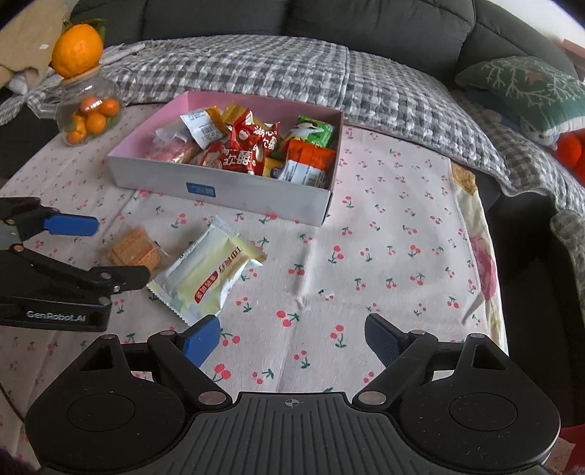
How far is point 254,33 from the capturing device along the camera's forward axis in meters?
0.67

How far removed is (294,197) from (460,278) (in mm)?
189

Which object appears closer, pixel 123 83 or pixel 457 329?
pixel 457 329

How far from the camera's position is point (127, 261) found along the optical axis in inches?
7.53

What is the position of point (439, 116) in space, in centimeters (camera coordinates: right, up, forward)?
(25.1, 23.3, 37.6)

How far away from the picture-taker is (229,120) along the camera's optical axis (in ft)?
0.93

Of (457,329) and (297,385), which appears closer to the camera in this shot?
(297,385)

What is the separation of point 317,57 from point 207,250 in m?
0.50

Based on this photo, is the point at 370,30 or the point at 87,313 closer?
the point at 87,313

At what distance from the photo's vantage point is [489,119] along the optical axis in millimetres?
490

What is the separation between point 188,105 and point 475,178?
49.4cm

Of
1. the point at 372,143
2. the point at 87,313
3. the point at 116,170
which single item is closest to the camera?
the point at 87,313

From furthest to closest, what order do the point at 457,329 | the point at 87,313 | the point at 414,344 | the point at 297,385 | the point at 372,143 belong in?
1. the point at 372,143
2. the point at 457,329
3. the point at 297,385
4. the point at 87,313
5. the point at 414,344

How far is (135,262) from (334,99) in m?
0.36

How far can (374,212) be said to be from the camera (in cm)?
28.8

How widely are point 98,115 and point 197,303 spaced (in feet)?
1.33

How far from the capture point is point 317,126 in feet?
0.99

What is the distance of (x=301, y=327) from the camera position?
201 millimetres

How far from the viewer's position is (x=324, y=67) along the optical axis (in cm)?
40.7

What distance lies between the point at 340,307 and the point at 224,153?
0.578ft

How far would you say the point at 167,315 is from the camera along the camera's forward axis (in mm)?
192

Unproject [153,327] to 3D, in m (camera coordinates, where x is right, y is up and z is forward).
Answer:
(-0.106, -0.057, 0.184)

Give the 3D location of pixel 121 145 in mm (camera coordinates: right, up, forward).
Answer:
(-201, 125, 258)
